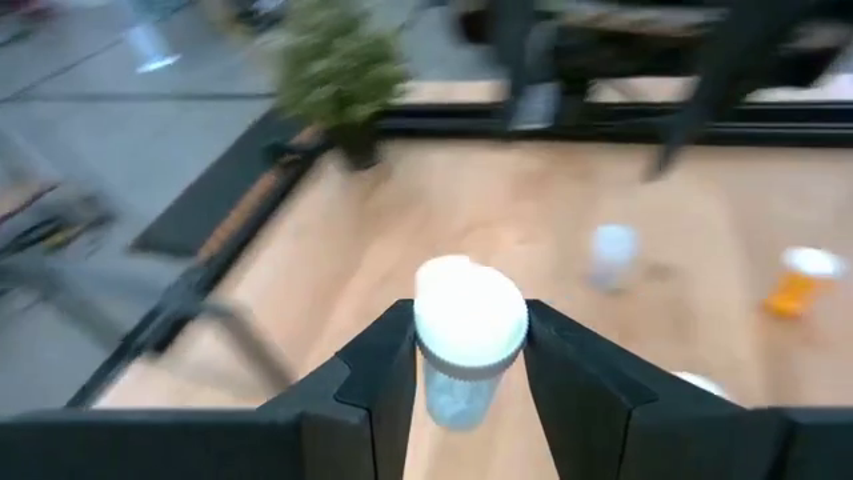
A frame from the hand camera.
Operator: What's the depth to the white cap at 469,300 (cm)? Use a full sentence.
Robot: The range from the camera to the white cap at 469,300 is 9.6 centimetres.
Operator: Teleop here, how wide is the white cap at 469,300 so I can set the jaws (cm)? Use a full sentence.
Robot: A gripper closing on the white cap at 469,300 needs an opening of about 2.5 centimetres.
